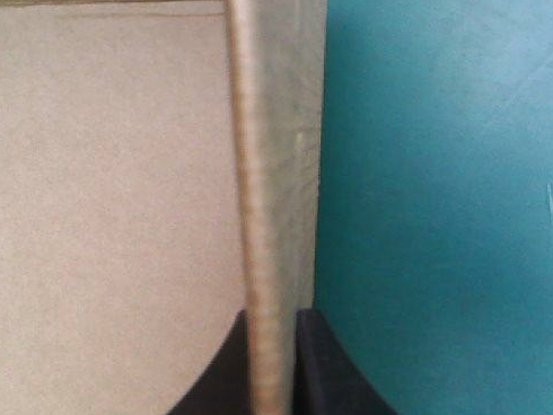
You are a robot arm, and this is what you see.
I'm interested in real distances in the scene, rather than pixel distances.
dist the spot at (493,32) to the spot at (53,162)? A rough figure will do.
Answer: Around 15cm
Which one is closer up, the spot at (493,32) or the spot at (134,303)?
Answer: The spot at (493,32)
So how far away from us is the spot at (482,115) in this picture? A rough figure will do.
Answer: Around 17cm
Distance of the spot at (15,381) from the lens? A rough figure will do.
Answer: Around 22cm
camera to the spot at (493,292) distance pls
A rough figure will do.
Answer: Around 17cm
